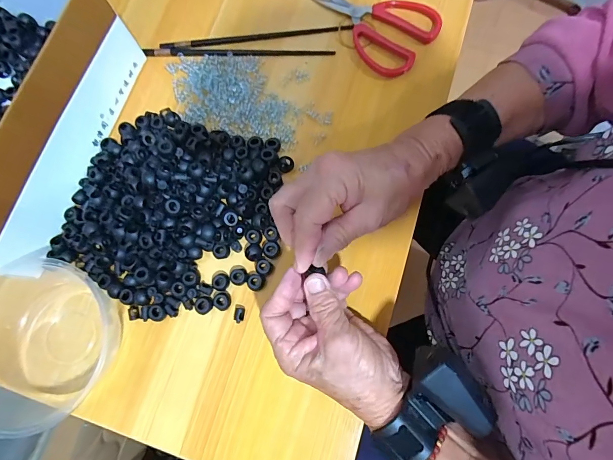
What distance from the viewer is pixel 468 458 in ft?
0.839

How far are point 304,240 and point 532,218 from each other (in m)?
0.197

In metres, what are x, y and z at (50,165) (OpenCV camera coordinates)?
(-0.272, -0.069, 0.362)

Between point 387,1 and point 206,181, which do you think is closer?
point 206,181

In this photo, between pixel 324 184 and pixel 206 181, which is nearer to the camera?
pixel 324 184

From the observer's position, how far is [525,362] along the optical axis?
0.814 feet

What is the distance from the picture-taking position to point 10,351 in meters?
0.344

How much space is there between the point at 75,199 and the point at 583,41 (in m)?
0.487

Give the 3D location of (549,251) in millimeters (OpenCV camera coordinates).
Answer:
(186, 16, 261)

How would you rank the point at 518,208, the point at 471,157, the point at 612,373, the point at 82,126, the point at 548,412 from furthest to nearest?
the point at 82,126
the point at 518,208
the point at 471,157
the point at 548,412
the point at 612,373

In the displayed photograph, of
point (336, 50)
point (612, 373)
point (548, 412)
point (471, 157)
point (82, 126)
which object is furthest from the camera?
point (336, 50)

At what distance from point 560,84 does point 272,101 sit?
0.895 feet

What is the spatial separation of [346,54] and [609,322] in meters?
0.363

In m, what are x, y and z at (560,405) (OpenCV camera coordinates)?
(0.161, 0.111, 0.216)

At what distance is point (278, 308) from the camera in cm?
28.7

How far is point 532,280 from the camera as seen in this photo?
0.268 m

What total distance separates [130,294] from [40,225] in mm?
122

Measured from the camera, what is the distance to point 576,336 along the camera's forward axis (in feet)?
0.717

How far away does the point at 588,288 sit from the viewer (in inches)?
8.90

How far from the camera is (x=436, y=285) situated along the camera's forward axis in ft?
1.348

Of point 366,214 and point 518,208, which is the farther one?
point 518,208

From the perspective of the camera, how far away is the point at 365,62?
0.400 meters

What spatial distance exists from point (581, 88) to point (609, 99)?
0.068ft
